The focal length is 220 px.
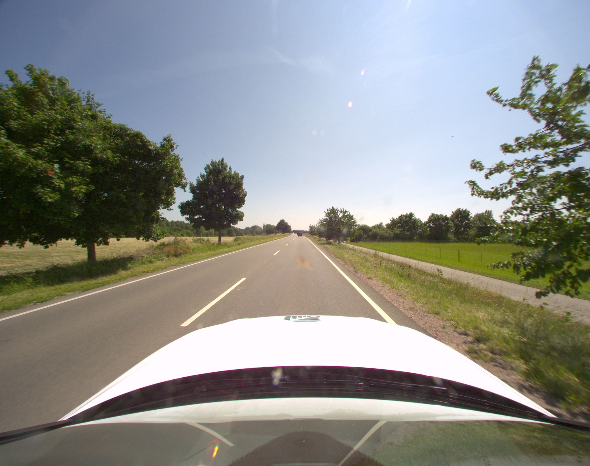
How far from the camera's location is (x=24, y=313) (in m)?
4.39

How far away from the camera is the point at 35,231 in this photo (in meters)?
7.89

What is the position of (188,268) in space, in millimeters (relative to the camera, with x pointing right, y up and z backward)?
(-4971, -1634, -9882)

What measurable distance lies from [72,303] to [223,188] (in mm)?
20606

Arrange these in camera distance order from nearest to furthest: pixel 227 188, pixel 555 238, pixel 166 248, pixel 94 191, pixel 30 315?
pixel 555 238 < pixel 30 315 < pixel 94 191 < pixel 166 248 < pixel 227 188

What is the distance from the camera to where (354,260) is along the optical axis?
12313 mm

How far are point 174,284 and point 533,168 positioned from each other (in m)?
8.37

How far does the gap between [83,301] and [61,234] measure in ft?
15.7

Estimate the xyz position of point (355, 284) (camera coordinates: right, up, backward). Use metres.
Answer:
(1.63, -1.51, -6.41)

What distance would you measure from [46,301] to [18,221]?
3746 millimetres

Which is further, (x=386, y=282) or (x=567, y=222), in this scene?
(x=386, y=282)

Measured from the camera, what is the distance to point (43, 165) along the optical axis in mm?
6494

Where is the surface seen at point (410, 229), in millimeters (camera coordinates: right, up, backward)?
(27754, 429, -54947)

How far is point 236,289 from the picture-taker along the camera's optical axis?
19.8 feet

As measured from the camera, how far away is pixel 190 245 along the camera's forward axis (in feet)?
52.8

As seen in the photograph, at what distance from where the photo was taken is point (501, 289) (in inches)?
343

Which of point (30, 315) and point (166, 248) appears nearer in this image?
point (30, 315)

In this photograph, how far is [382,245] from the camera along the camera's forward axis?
43027 mm

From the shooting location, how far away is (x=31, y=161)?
20.0 feet

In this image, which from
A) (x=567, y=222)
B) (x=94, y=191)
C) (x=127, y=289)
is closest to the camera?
(x=567, y=222)

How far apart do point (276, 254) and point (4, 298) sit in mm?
11485

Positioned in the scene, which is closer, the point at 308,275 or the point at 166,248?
the point at 308,275

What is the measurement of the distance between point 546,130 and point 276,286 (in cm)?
605
